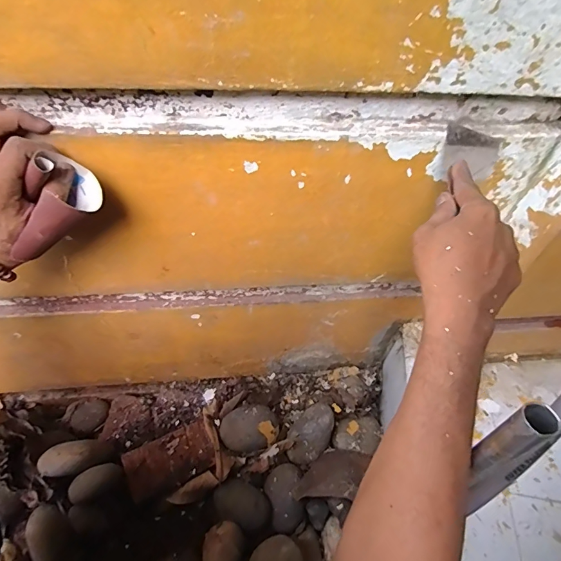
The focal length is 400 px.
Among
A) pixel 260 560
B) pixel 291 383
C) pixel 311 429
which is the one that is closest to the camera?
pixel 260 560

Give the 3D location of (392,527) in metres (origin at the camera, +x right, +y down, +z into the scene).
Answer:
(0.079, 0.176, 0.285)

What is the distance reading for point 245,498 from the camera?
0.642 m

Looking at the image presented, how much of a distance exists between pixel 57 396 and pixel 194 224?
567 millimetres

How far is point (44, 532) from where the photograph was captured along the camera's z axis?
0.628m

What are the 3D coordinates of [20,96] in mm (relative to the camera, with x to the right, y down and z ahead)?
(-238, -169, 369)

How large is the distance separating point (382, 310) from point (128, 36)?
0.542 metres

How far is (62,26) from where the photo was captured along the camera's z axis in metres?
0.314

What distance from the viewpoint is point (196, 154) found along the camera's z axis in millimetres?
419

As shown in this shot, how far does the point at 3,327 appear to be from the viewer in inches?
24.15

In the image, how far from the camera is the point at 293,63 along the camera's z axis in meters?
0.356

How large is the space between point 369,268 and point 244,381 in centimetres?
36.7

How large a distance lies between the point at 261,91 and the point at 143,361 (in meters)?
0.543

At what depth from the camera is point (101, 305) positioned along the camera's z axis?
0.612 meters

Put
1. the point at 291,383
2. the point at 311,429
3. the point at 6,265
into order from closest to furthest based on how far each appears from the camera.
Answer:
1. the point at 6,265
2. the point at 311,429
3. the point at 291,383

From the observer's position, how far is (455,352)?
0.301 m

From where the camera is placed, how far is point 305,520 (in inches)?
25.95

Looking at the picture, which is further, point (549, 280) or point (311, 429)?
point (311, 429)

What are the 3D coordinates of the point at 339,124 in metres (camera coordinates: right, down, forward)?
(0.062, -0.165, 0.425)

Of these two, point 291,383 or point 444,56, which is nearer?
point 444,56

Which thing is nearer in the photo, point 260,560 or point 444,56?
point 444,56

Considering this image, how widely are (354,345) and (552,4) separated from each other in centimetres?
58.0

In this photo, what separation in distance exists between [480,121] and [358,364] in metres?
0.537
